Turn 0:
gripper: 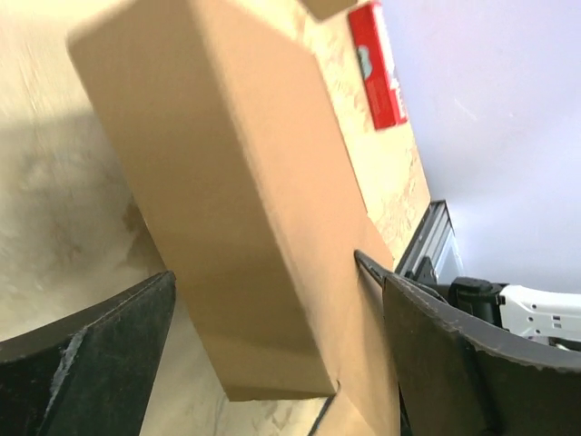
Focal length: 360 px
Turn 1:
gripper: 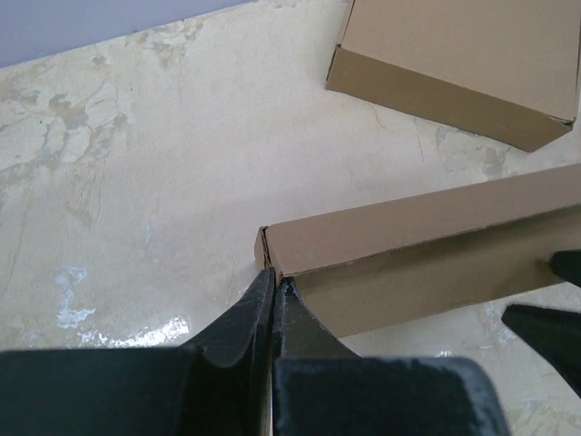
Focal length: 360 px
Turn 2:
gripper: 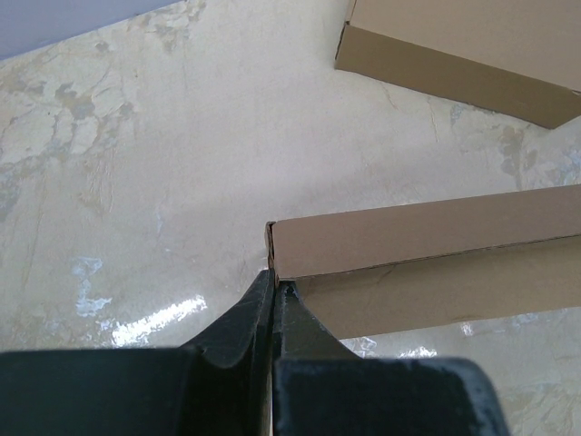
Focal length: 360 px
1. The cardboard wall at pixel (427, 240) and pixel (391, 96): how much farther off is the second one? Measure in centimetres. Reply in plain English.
The difference in camera distance, pixel (391, 96) minus the cardboard wall at pixel (427, 240), is 23.5 cm.
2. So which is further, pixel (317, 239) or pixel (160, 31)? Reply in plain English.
Between pixel (317, 239) and pixel (160, 31), the more distant from the lens is pixel (160, 31).
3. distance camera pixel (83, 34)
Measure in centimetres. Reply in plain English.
The z-distance from the camera to pixel (83, 34) is 38.7 cm.
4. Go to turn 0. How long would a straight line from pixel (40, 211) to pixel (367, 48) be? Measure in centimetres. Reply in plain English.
The direct distance between pixel (40, 211) and pixel (367, 48) works out to 49.6 cm.
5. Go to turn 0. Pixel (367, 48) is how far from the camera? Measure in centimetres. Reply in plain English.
Along the camera's viewing axis, pixel (367, 48) is 54.1 cm out.
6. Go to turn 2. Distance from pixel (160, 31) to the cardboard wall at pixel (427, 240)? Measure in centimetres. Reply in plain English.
The direct distance between the cardboard wall at pixel (427, 240) and pixel (160, 31) works out to 38.5 cm.
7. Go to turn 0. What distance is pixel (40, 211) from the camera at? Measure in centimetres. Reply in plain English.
The camera's distance to pixel (40, 211) comes out to 21.0 cm.
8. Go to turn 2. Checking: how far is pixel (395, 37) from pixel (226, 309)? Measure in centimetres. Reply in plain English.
The 3D distance between pixel (395, 37) and pixel (226, 309) comes to 30.8 cm.
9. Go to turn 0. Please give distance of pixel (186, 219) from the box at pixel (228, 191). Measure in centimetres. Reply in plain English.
Taking depth into account, pixel (186, 219) and the box at pixel (228, 191) are 2.5 cm apart.
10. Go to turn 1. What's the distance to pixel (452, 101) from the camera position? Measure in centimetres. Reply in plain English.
The camera sees pixel (452, 101) at a depth of 38.0 cm.
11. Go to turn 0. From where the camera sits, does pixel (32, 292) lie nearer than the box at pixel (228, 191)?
nope
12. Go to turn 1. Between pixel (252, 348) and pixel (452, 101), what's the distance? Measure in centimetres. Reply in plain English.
A straight line from pixel (252, 348) to pixel (452, 101) would be 38.5 cm long.
